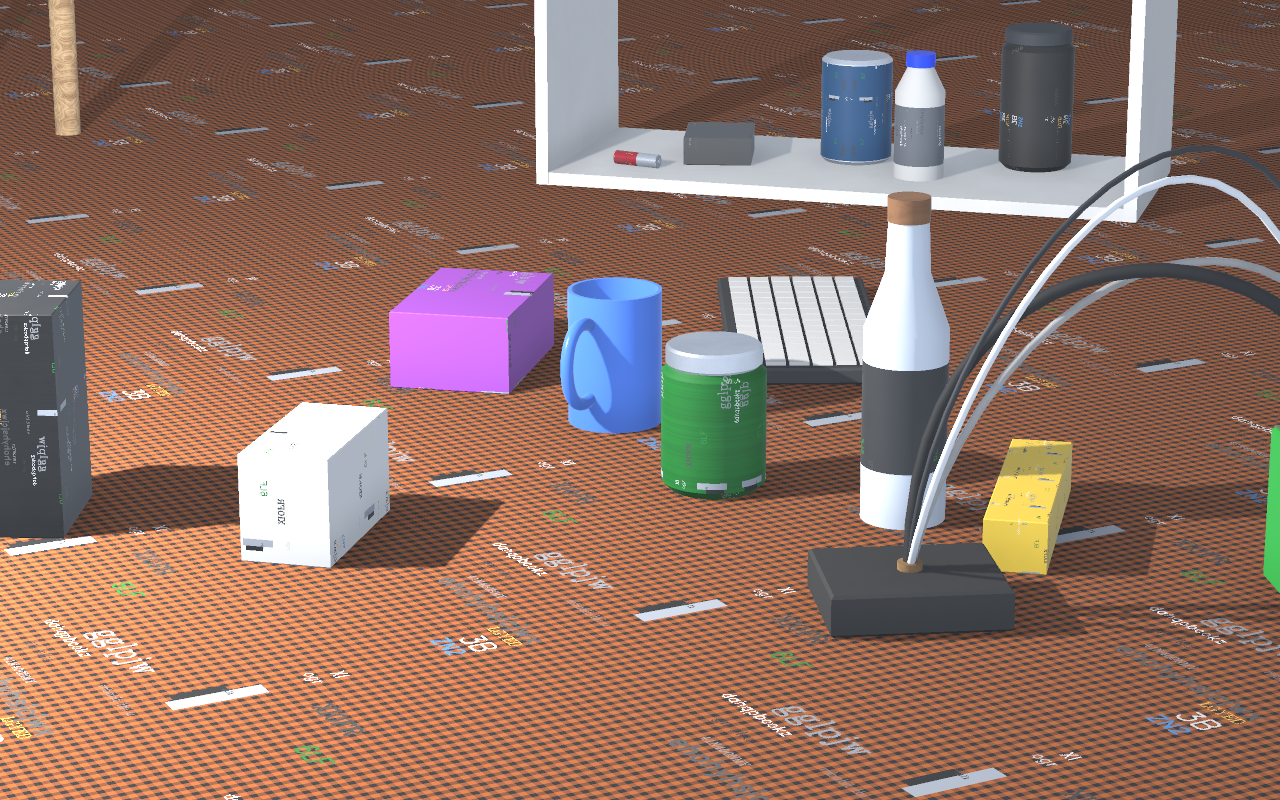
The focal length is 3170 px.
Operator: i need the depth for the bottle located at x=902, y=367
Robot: Depth: 2.17 m.
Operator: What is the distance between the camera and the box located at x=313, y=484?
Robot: The camera is 2.12 m from the box located at x=313, y=484.
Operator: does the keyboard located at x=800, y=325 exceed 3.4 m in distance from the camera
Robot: no
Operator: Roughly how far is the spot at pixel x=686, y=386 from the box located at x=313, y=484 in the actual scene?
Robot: Somewhere around 0.29 m.
